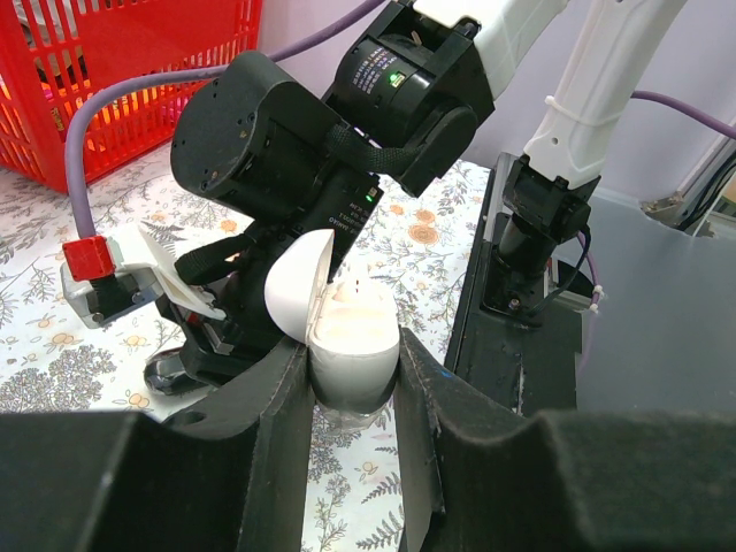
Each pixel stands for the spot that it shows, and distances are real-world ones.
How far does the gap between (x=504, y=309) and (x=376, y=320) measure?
40.8 centimetres

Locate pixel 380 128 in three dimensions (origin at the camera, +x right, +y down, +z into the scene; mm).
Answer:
(11, -82, 243)

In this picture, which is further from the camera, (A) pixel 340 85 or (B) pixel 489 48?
(A) pixel 340 85

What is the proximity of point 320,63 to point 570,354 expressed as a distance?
1.988ft

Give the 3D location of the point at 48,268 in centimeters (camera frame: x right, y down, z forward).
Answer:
(-30.6, -1.2, 44.1)

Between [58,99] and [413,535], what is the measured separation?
0.529 meters

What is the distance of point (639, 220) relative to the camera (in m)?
0.703

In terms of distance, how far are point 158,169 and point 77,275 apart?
42.8cm

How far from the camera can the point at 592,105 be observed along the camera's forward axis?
38.4cm

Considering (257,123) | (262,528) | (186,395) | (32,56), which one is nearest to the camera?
(262,528)

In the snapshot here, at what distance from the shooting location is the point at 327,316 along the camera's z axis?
11.9 centimetres

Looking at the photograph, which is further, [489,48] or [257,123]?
[489,48]

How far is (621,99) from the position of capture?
0.385 m

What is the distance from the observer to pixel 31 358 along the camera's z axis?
371mm

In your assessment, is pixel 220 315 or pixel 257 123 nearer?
pixel 257 123

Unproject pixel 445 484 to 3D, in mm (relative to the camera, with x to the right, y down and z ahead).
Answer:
(12, 28, 61)

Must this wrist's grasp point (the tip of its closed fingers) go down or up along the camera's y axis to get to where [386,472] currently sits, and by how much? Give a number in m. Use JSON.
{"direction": "down", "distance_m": 0.132}

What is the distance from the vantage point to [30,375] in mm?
360

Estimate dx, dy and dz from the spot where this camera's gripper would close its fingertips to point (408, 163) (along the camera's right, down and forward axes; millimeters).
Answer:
(27, -79, 86)

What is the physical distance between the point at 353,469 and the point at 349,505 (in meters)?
0.027

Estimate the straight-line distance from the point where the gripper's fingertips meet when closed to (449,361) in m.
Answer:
0.309

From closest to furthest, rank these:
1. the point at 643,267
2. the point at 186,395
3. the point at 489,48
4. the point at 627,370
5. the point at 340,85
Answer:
the point at 489,48 → the point at 340,85 → the point at 186,395 → the point at 627,370 → the point at 643,267

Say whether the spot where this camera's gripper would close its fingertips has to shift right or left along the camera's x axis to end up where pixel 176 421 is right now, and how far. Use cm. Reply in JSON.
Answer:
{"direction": "left", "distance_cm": 2.8}

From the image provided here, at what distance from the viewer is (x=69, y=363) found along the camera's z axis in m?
0.372

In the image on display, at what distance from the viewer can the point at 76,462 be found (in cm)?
3.1

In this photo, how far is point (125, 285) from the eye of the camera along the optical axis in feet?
0.722

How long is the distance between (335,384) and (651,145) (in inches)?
30.35
